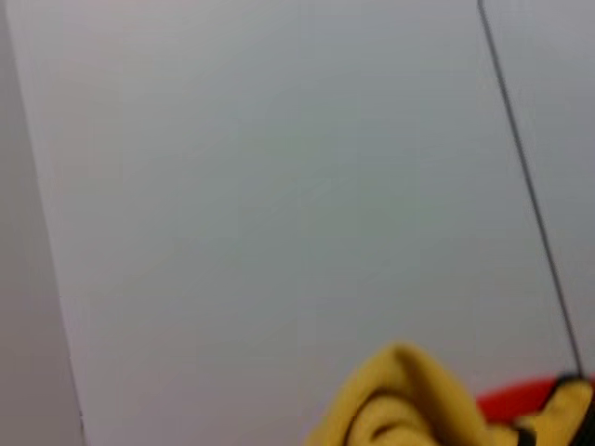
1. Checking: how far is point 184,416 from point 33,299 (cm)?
13 cm
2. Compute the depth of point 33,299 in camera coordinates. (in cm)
39 cm
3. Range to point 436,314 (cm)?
46 cm
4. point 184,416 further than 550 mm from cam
nope
